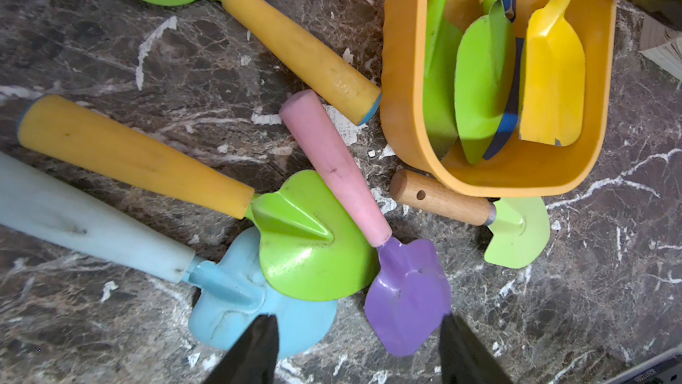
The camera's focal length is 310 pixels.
**Question:** In the wrist view, how should the gripper be shifted to sit in line with the light blue shovel at (x=49, y=218)?
A: 14cm right; 0cm up
B: 14cm left; 0cm up
**Answer:** B

**Question:** What distance along the pointing axis separates the jaws from the purple shovel at (x=409, y=292)?
A: 2cm
B: 4cm
C: 9cm
**Answer:** C

**Question:** What's the depth to the light blue shovel at (x=49, y=218)?
A: 14cm
B: 20cm
**Answer:** A

**Question:** Which way is the purple shovel at (x=409, y=292) from the fingertips, left or right, and how far?
A: 4cm left
B: 4cm right
**Answer:** B

